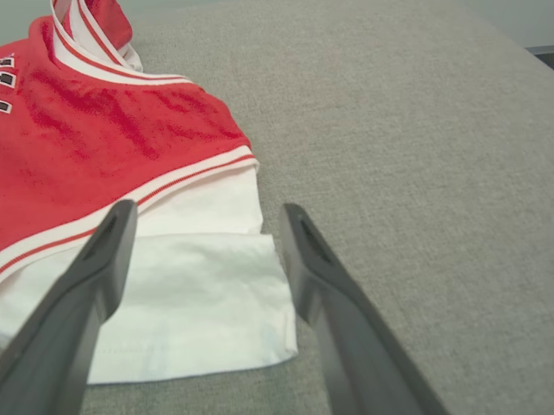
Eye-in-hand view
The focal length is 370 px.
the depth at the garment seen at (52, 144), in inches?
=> about 8 inches
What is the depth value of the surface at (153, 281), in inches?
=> about 6 inches
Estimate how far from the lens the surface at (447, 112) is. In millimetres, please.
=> about 252 millimetres
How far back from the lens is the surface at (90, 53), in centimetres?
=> about 22 centimetres
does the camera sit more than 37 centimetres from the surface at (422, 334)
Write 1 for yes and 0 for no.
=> 0
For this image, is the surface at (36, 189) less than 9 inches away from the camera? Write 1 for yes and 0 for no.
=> 1
